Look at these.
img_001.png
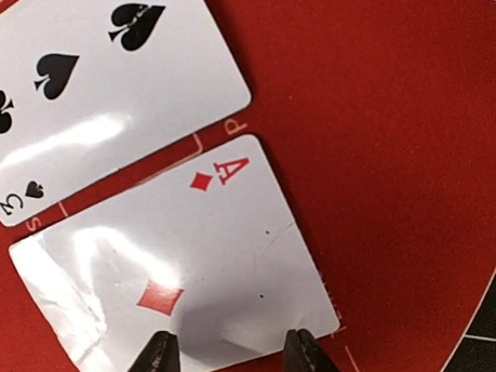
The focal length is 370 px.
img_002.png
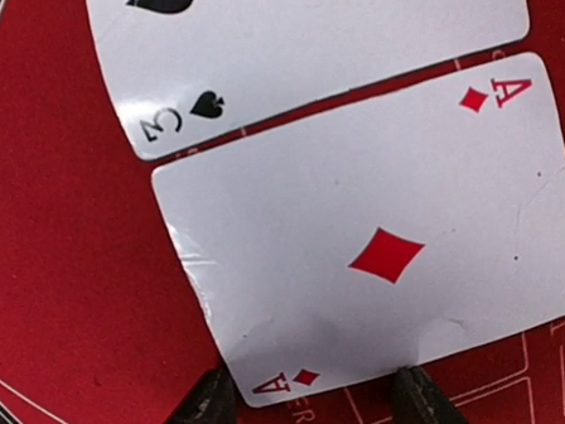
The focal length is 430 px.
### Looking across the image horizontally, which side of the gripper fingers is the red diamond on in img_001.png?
left

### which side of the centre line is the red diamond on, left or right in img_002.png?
right

